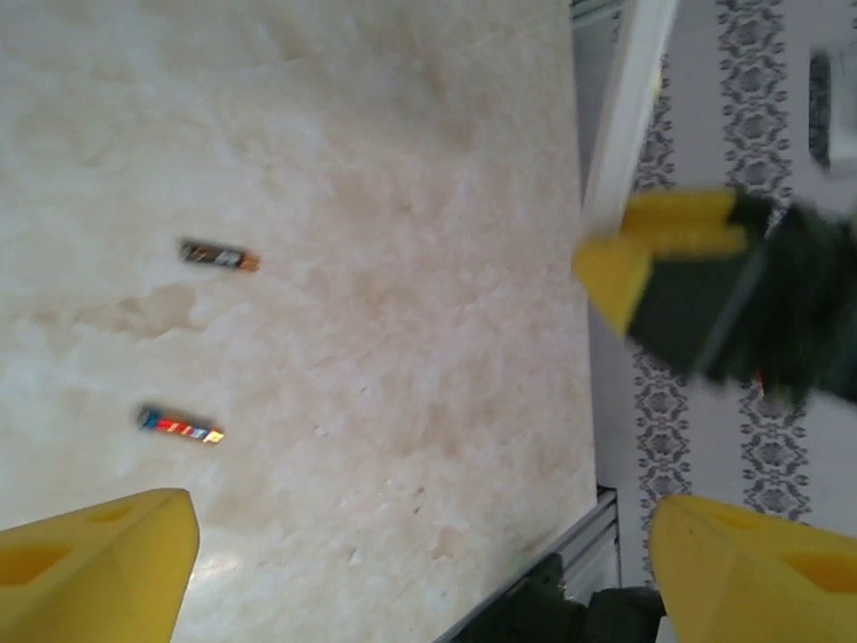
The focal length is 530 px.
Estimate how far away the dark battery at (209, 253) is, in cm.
28.8
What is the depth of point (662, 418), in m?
0.741
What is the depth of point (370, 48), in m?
0.403
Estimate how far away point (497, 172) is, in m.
0.550
